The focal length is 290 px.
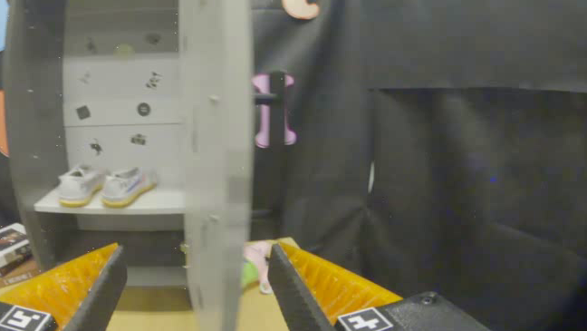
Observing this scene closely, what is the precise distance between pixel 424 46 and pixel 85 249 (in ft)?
3.976

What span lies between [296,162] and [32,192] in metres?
0.850

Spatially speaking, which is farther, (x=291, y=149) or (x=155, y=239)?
(x=291, y=149)

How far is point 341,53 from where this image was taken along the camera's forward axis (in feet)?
3.325

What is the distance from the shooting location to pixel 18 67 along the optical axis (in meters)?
0.346

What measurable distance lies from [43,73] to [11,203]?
690 millimetres

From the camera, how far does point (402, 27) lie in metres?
0.863

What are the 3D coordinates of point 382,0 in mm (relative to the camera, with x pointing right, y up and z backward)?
(396, 658, -887)

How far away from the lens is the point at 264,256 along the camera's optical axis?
78.1 centimetres

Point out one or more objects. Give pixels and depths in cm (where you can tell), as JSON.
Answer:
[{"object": "shoes", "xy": [113, 185], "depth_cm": 51.8}, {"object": "light shelf", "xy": [158, 201], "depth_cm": 55.7}, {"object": "cabinet door", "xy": [214, 113]}]

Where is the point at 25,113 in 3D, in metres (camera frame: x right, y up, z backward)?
(-0.540, 0.113, -0.403)

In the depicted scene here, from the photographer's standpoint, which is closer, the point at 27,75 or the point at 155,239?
the point at 27,75

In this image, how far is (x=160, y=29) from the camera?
63.2 cm

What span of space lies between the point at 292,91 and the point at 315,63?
151 mm

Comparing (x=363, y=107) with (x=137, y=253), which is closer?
(x=137, y=253)

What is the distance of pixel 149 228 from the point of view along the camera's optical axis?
0.753 meters

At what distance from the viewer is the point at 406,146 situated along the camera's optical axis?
3.242 ft

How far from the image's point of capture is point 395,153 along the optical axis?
1.031 metres
